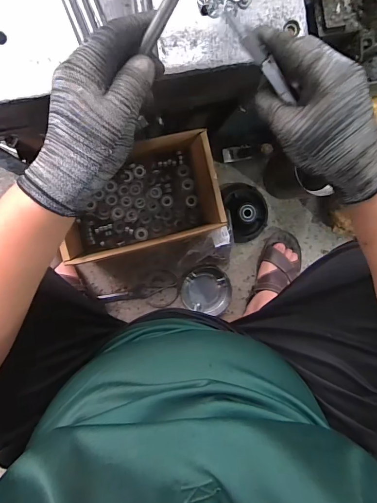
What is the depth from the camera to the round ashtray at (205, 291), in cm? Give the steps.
Edges: (179, 291), (231, 291)
Physical span across the view ~ 13.0 cm
Span in the image = 231 - 179 = 52 px
Focal length ~ 340 px
Distance = focal length * physical span / span in the image = 340 * 13.0 / 52 = 85.0 cm
